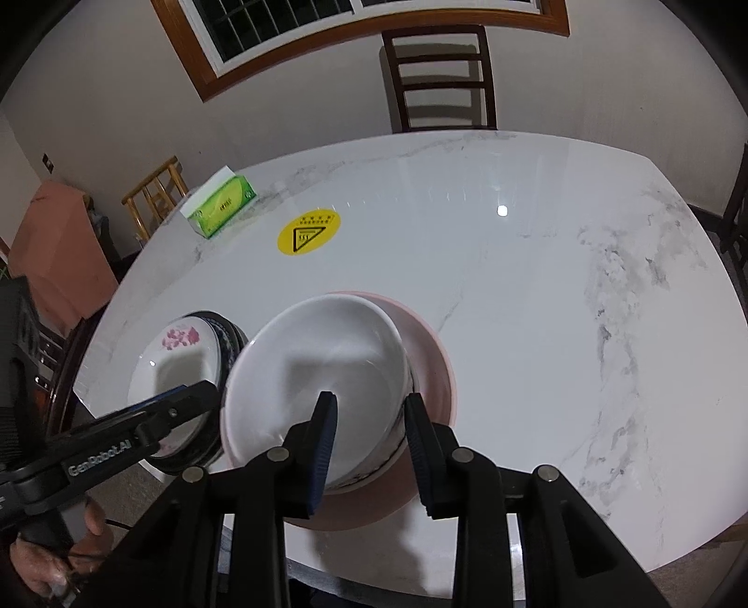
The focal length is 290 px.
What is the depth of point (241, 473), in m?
0.069
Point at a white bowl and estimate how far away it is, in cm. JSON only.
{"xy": [339, 343], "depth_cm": 17.1}
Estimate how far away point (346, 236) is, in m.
0.362
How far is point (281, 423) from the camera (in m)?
0.166
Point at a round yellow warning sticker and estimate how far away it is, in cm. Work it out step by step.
Pixel: (312, 228)
Edges: (279, 250), (338, 214)
Size in pixels = sqrt((338 - 279)**2 + (250 - 214)**2) = 69 px
Actual size ~ 9.9 cm
Distance = focal length * actual size / size in pixels = 290 * 9.9 / 69 = 41.6 cm
